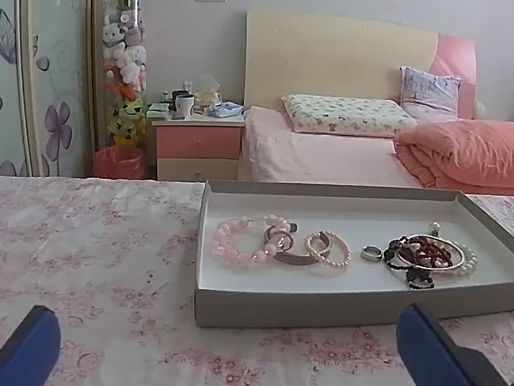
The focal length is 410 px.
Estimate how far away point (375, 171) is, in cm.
149.1
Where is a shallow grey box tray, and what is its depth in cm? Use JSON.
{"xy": [218, 307], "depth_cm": 28.0}
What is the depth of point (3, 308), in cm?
28.3
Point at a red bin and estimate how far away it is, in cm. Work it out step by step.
Location: (115, 162)
Edge pixels: (93, 162), (145, 162)
Apparent size = 145 − 93 = 52 px
Actual size ≈ 26.8 cm
Depth = focal length × actual size / apparent size = 410 × 26.8 / 52 = 211.3 cm
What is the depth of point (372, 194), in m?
0.47
